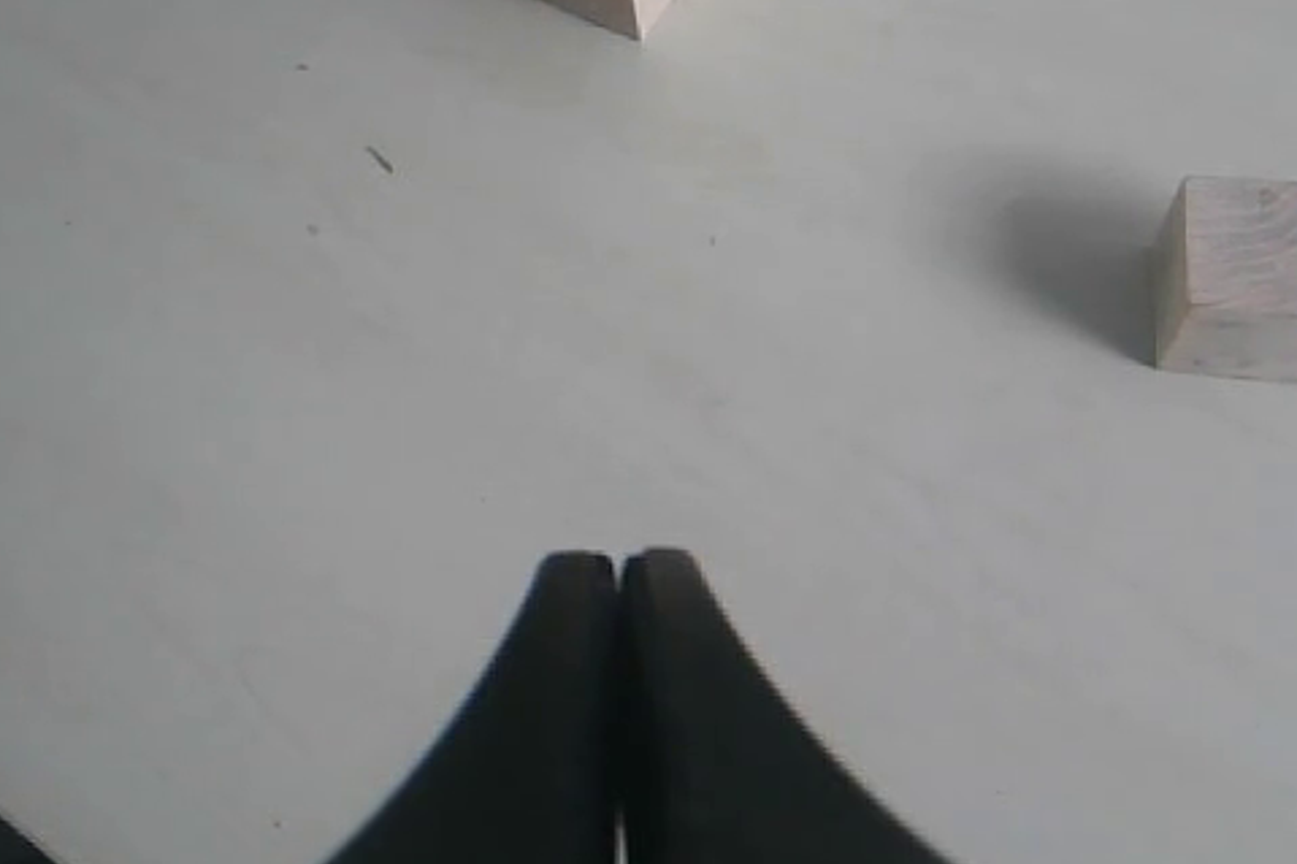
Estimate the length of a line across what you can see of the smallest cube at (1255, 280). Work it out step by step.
Real span ≈ 5.3 cm
Opposite edges: (1255, 180), (1255, 377)
Span in pixels = 377 - 180 = 197 px
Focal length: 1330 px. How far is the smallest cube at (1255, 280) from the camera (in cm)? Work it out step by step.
Depth = focal length * real span / span in pixels = 1330 * 5.3 / 197 = 35.8 cm
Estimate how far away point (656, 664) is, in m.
0.094
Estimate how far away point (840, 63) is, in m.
0.434
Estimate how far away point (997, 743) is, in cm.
33.3
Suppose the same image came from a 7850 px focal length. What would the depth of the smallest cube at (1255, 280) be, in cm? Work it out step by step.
Depth = focal length * real span / span in pixels = 7850 * 5.3 / 197 = 211.2 cm
